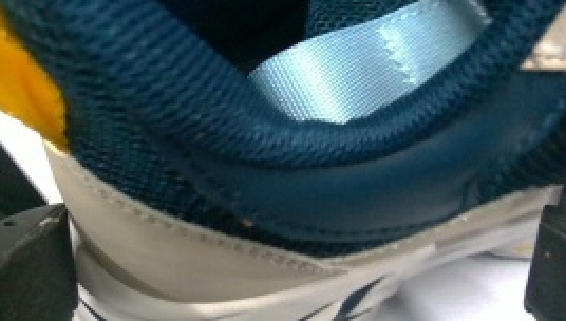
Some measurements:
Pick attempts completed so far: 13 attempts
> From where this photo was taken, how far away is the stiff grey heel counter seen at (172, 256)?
8.7 cm from the camera.
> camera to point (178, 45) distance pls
Around 6.1 cm.
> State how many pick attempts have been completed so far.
13 attempts have been completed so far.
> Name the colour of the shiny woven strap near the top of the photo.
Light blue
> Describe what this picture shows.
A close-up of a dark blue and grey shoe with a light blue strap inside its opening, with dark gripper fingers at the left and right edges.
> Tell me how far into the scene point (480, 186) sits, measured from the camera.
I'd estimate 9.1 cm.
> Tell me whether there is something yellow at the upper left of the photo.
Yes, there is.
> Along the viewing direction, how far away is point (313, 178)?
The camera is 7.5 cm from point (313, 178).
